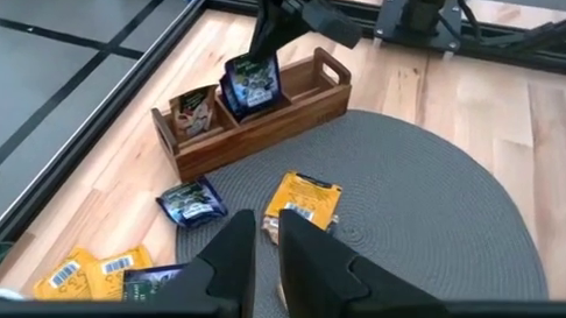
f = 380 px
To head to the brown packet at (192, 106), should the yellow packet at (63, 287) move down or up in the image?
A: up B: down
A

Which way along the left-right axis of the frame is the brown packet at (192, 106) from the hand?
A: right B: left
B

Quick one: in the image, is the wooden tray at (200, 155) right of the yellow packet at (63, 287) or left of it?
A: right B: left
A

